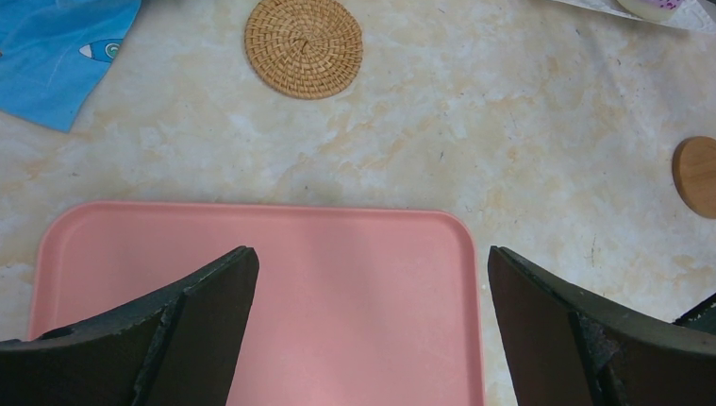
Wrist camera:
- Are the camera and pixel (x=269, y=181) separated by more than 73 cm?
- No
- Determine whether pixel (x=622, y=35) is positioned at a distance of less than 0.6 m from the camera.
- Yes
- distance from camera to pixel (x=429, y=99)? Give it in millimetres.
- Approximately 363 mm
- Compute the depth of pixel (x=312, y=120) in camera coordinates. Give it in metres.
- Approximately 0.333 m
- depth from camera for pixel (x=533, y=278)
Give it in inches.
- Approximately 4.3 in
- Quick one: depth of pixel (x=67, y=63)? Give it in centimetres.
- Approximately 29.2 cm
